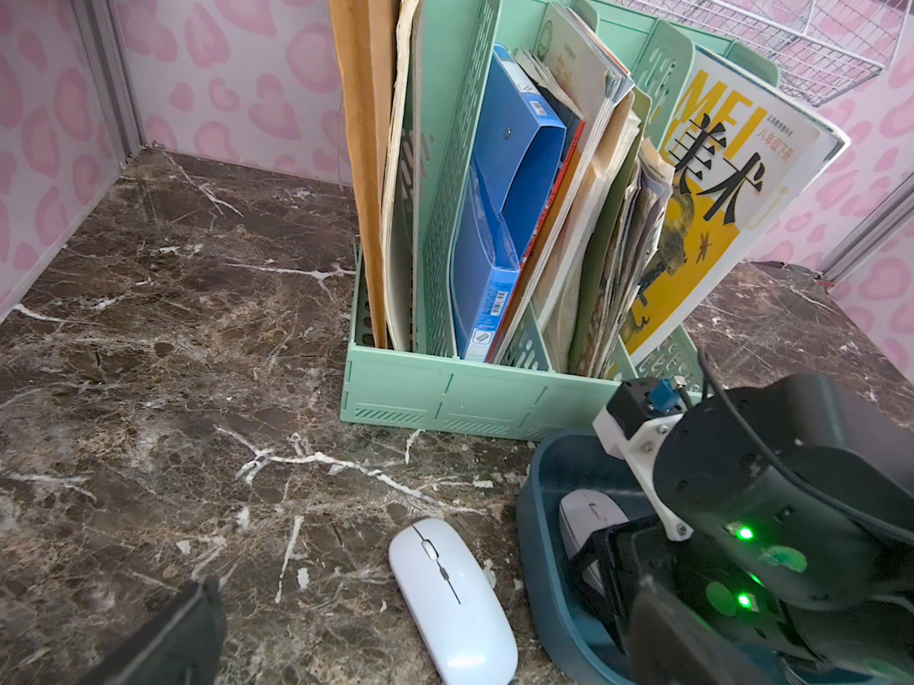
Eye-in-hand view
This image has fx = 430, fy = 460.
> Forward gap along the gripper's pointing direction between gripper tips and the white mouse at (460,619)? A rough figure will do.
approximately 0.11 m
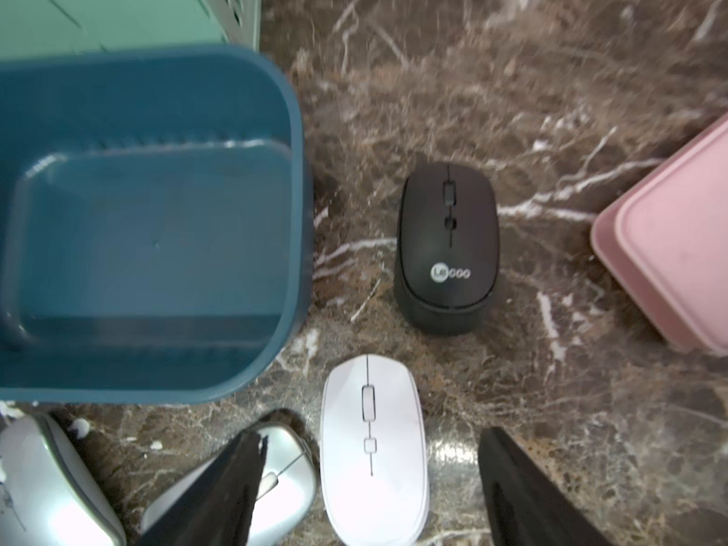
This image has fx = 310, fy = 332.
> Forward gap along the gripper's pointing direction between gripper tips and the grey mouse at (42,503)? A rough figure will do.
approximately 0.04 m
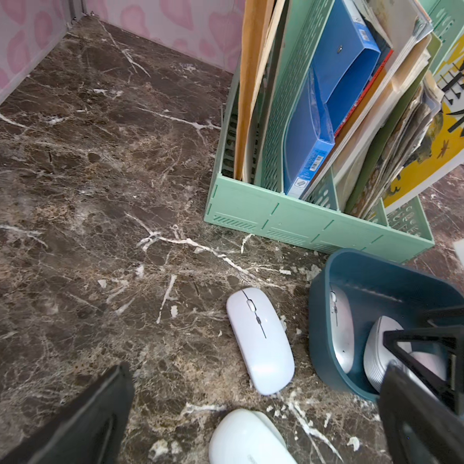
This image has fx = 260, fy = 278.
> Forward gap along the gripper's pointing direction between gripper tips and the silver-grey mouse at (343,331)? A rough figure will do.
approximately 0.17 m
